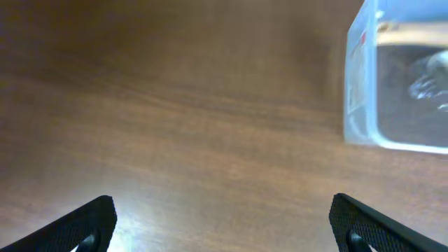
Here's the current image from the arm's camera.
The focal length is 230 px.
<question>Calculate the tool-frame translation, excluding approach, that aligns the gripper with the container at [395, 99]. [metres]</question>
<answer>right 0.225 meters, down 0.025 meters</answer>
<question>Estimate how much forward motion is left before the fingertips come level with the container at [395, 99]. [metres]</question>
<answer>0.211 meters</answer>
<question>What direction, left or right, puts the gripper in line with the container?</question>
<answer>right</answer>
